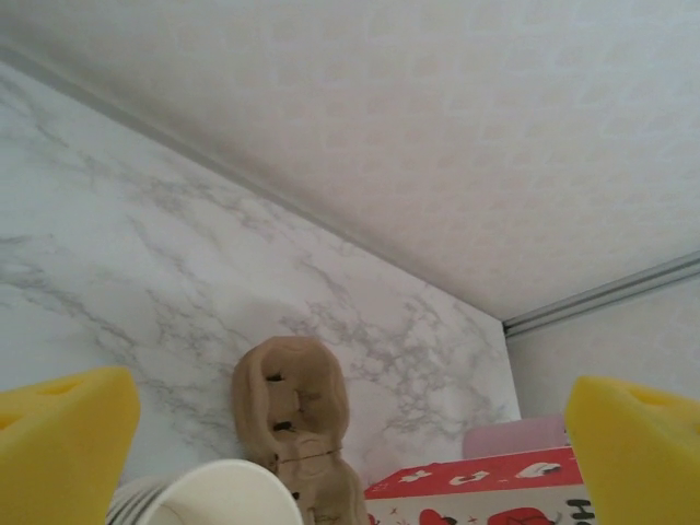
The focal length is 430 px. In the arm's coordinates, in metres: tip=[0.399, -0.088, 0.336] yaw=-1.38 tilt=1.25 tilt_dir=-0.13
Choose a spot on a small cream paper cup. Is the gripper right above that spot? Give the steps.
Small cream paper cup: at (208, 483)
Spot straight below the gripper: (28, 498)
Error right in the picture: about 0.044 m
Error up in the picture: about -0.001 m
Picture right, in the arm's axes = (cos(yaw), sin(yaw)) = (cos(-1.38), sin(-1.38)) = (0.190, -0.982)
Picture up, in the arm's axes = (-sin(yaw), cos(yaw)) = (0.982, 0.190)
Move = error right * picture right + error up * picture up = 0.044 * (0.190, -0.982) + (-0.001) * (0.982, 0.190) = (0.007, -0.043) m
Target = tip + move = (0.399, -0.088) + (0.007, -0.043) = (0.406, -0.131) m
Length of the move = sqrt(0.007^2 + (-0.043)^2) = 0.044 m
Lined up (within 0.02 m)? 0.044 >= 0.02, so no
